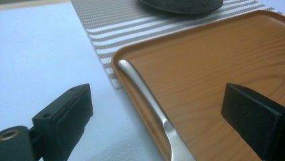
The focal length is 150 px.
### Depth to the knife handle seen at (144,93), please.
17.4 centimetres.

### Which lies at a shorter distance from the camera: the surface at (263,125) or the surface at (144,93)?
The surface at (263,125).

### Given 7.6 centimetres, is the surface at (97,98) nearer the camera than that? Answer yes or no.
No.

